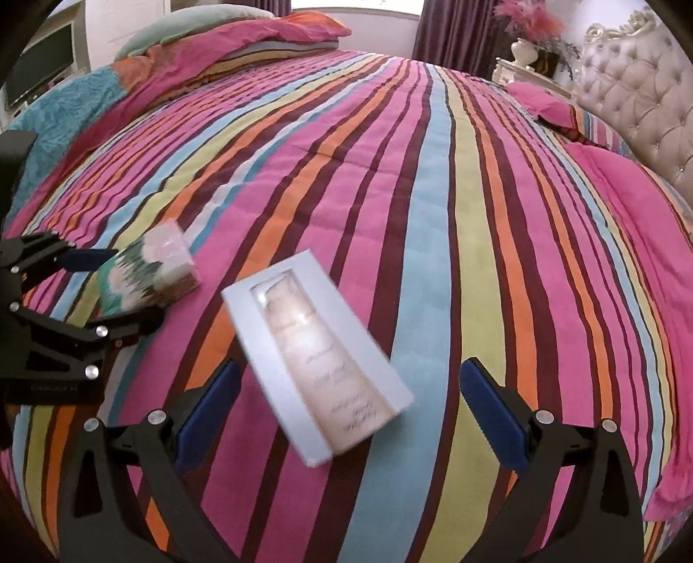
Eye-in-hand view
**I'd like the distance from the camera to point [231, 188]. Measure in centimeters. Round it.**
20

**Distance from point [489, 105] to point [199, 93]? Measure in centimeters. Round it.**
66

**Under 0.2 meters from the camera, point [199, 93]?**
no

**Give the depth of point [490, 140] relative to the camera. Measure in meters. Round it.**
0.31

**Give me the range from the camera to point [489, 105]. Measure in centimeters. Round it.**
47

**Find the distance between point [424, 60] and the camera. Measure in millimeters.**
1680

